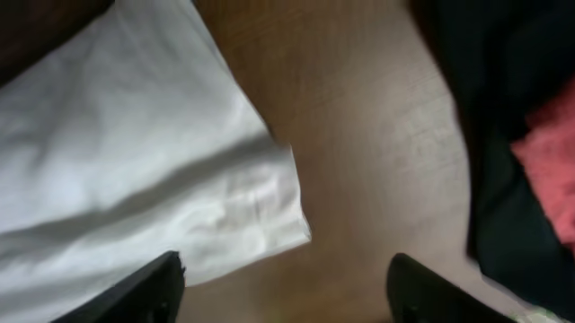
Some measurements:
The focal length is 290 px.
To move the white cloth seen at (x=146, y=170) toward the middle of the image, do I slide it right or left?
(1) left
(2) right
2
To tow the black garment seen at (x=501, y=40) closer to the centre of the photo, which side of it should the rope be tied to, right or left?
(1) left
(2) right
1
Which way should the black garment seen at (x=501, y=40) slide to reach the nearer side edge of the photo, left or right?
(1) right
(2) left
1
